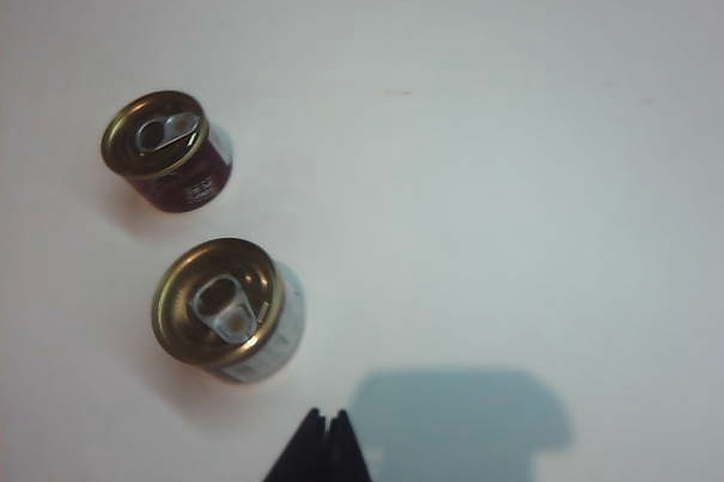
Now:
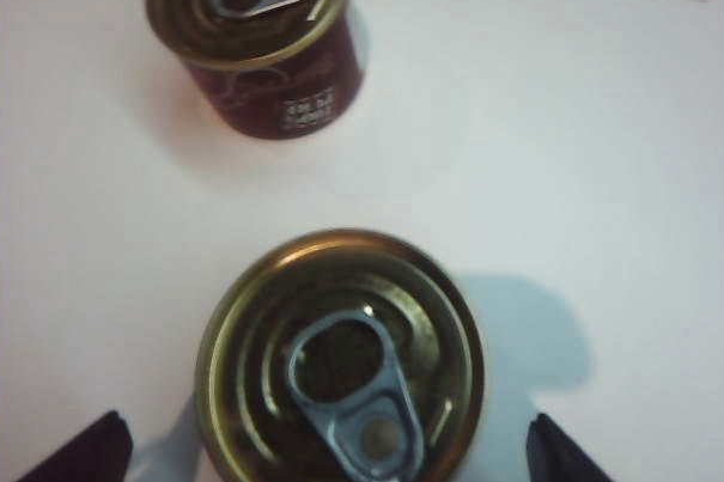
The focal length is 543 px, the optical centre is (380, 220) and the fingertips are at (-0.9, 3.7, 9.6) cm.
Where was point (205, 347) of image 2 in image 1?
[154, 302]
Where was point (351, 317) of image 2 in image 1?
[221, 277]
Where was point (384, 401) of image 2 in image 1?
[238, 308]
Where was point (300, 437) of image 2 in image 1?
[202, 331]
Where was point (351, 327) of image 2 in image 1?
[221, 282]
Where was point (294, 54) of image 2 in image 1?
[183, 163]
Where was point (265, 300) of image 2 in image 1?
[180, 279]
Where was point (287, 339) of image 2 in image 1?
[193, 294]
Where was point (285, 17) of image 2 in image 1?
[176, 146]
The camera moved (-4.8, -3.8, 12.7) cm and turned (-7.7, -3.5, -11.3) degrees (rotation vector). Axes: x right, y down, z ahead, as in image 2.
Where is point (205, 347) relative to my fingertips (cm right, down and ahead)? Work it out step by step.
Match in image 1: (154, 302)
Lens distortion: small
With the camera's turn undone = (154, 302) rotated by (7.7, 3.5, 11.3) degrees = (189, 187)
Shift in y = 187 - 347 = -160 px
Pixels from centre = 187 - 220 = -33 px
Depth = (focal length · move down - pixels from centre · move ahead) / shift = (543 · (-3.8) - (-33) · 12.7) / (-160) = (-2063.4 - (-419.1)) / (-160) = -1644.3 / (-160) = 10.3 cm
Right of the camera = (x - centre x) · depth / focal length = (205 - 380) · 10.3 / 543 = -3.3 cm
Down from the camera = (y - centre y) · depth / focal length = (347 - 220) · 10.3 / 543 = 2.4 cm
From the fingertips = (right, down, depth) - fingertips = (-3.3, 2.4, 10.3) - (-0.9, 3.7, 9.6) = (-2.4, -1.3, 0.7) cm
Between the fingers? maybe
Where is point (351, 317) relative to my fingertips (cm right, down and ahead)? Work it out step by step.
Match in image 1: (221, 277)
Lens distortion: small
With the camera's turn undone = (221, 277) rotated by (7.7, 3.5, 11.3) degrees = (256, 175)
Shift in y = 175 - 317 = -142 px
Pixels from centre = 175 - 220 = -45 px
Depth = (focal length · move down - pixels from centre · move ahead) / shift = (543 · (-3.8) - (-45) · 12.7) / (-142) = (-2063.4 - (-571.5)) / (-142) = -1491.9 / (-142) = 10.5 cm
Right of the camera = (x - centre x) · depth / focal length = (351 - 380) · 10.5 / 543 = -0.6 cm
Down from the camera = (y - centre y) · depth / focal length = (317 - 220) · 10.5 / 543 = 1.9 cm
From the fingertips = (right, down, depth) - fingertips = (-0.6, 1.9, 10.5) - (-0.9, 3.7, 9.6) = (0.3, -1.8, 0.9) cm
Between the fingers? no
